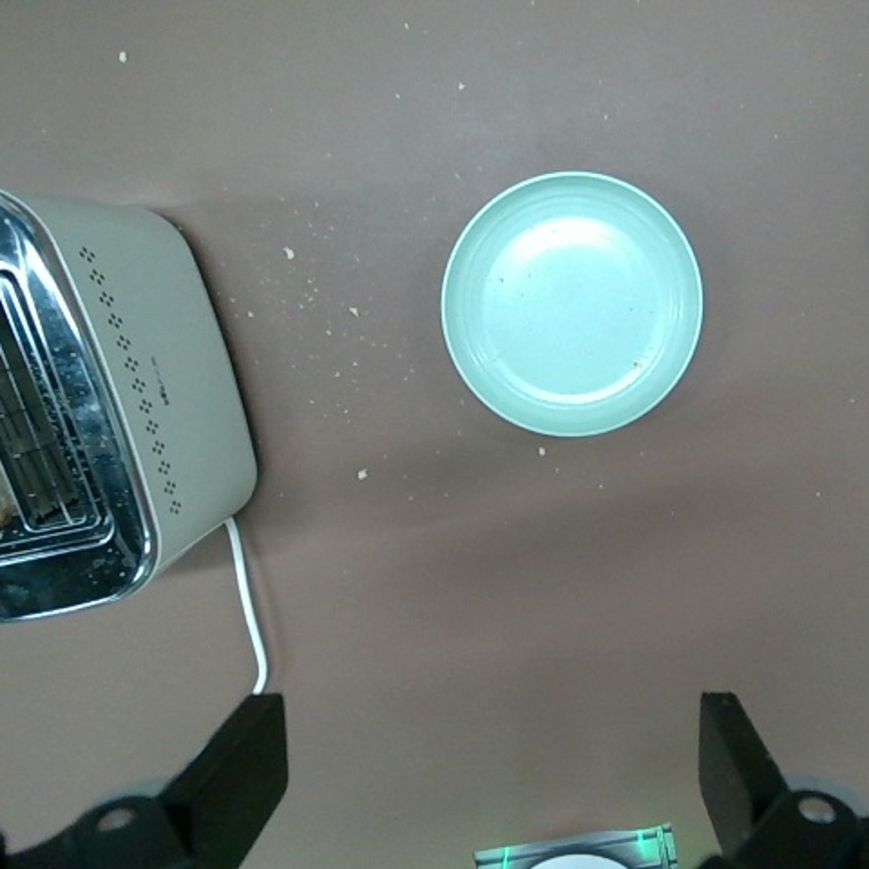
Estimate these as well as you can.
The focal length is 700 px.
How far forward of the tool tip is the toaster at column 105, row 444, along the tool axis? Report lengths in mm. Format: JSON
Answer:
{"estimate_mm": 236}
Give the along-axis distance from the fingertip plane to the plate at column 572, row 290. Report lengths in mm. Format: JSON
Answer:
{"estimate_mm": 397}
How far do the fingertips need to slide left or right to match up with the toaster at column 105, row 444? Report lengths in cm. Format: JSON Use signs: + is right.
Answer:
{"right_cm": -23.7}
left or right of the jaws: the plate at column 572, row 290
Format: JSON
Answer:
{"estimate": "right"}
